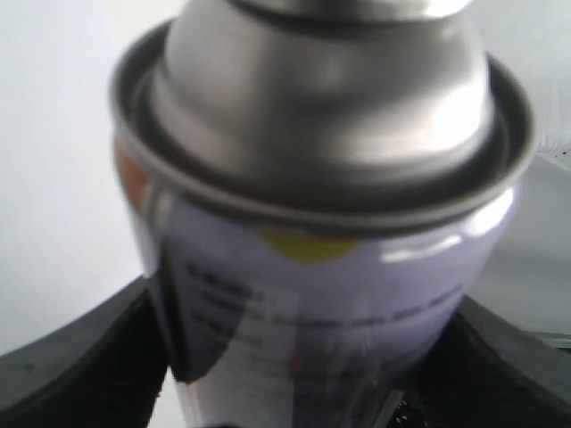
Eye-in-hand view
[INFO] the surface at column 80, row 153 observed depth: 18.6 centimetres
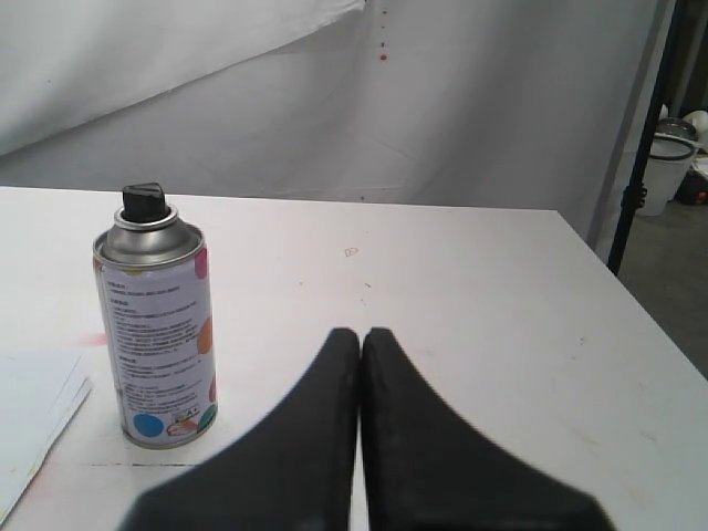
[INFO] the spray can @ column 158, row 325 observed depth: 30.3 centimetres
